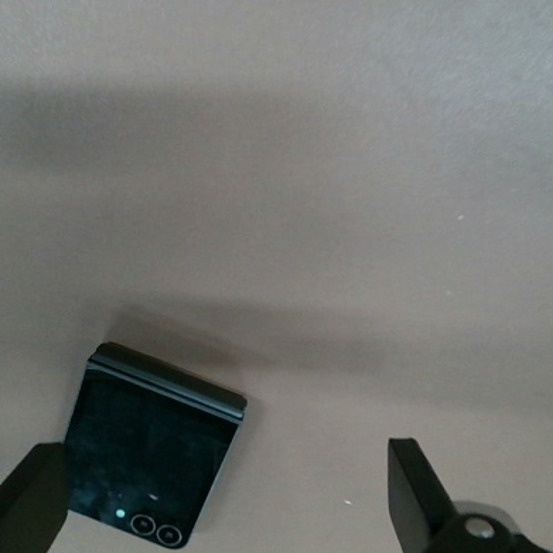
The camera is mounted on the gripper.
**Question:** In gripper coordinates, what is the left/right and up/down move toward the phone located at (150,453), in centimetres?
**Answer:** 3.9 centimetres to the left / 3.9 centimetres down

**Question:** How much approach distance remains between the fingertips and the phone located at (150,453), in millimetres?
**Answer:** 75 millimetres

